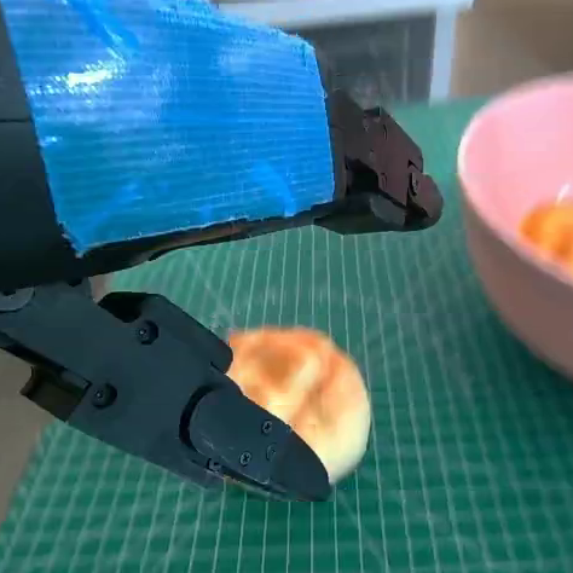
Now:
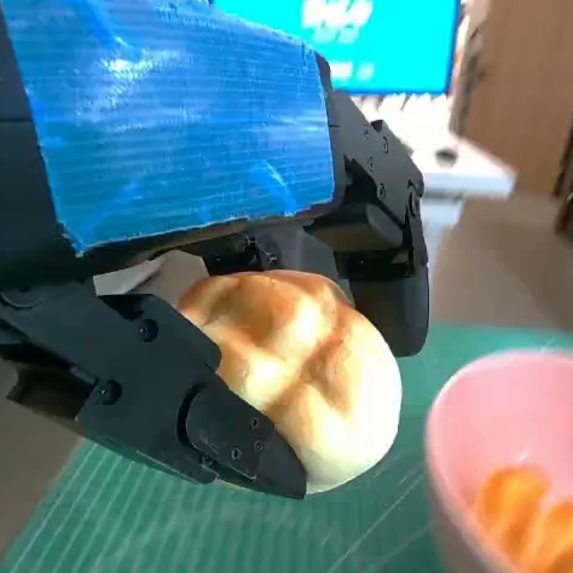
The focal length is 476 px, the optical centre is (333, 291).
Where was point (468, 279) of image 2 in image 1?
[489, 77]
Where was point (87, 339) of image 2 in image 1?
on the gripper
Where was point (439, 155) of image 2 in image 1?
out of view
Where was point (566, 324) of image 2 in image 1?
out of view
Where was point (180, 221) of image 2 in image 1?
on the gripper
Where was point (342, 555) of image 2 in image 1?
[384, 316]
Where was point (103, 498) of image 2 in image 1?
hidden
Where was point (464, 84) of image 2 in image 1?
out of view
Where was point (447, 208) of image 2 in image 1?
out of view
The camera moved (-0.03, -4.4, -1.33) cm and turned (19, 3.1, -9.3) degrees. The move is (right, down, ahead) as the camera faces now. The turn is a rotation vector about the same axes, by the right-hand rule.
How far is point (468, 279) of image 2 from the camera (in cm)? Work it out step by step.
In image 1: (489, 77)
Lens distortion: small
Corrected for the turn = (489, 77) rotated by (-19, -3.1, 9.3) degrees = (467, 272)
Parallax in y = 272 - 279 = -7 px, too small to triangulate
Estimated depth ≈ 223.8 cm
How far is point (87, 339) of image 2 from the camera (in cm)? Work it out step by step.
In image 1: it moves with the camera, so can't triangulate
Estimated depth ≈ 7.2 cm
